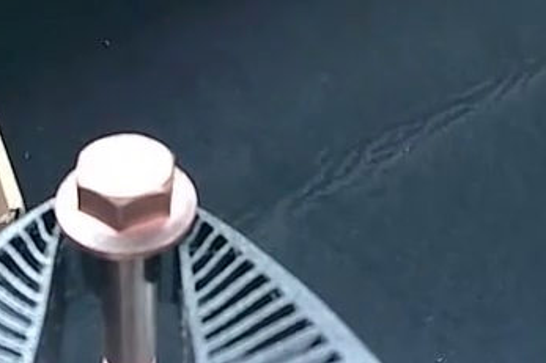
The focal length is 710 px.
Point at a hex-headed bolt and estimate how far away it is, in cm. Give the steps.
Position in the image: (123, 170)
Edges: (125, 134), (125, 228)
Size in pixels = 228 − 134 = 94 px
True size ≈ 1.5 cm
Depth = focal length × true size ÷ size in pixels = 710 × 1.5 ÷ 94 = 11.3 cm
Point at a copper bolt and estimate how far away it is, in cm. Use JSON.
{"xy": [126, 203], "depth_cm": 10.7}
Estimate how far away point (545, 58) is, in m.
0.565
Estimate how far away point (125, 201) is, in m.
0.107
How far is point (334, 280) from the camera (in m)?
0.369
